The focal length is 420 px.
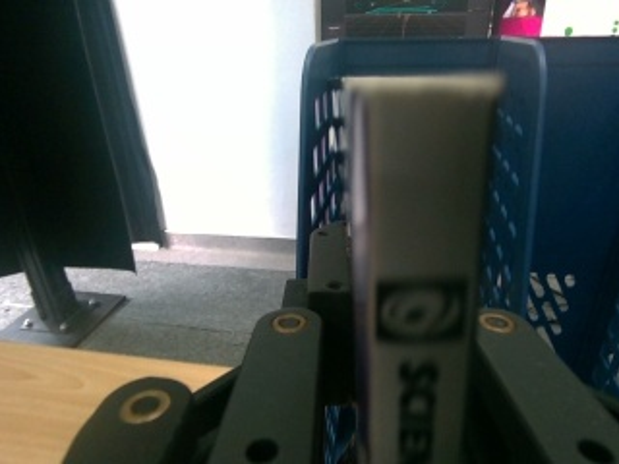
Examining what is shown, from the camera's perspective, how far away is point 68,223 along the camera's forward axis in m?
1.384

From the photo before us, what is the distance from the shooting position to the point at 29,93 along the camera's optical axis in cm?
121.3

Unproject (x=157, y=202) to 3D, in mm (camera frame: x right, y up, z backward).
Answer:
(-666, 132, -1892)

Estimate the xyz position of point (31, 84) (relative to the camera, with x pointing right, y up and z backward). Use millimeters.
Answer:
(-768, 411, -1201)

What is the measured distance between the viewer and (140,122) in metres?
1.752

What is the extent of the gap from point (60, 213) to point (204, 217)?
2.059 ft

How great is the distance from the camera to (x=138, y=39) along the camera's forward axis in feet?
5.369

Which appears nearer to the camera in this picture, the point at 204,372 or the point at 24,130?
the point at 204,372

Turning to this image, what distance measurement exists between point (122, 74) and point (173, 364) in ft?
5.126

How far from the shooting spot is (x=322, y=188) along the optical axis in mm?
181

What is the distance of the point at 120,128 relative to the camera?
5.608ft

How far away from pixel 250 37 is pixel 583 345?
5.138 feet

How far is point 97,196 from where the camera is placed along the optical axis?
1340mm

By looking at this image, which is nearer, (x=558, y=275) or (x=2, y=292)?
(x=558, y=275)

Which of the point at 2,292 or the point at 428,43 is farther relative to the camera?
the point at 2,292

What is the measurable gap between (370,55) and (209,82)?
1574mm

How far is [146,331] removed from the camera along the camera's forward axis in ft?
4.758
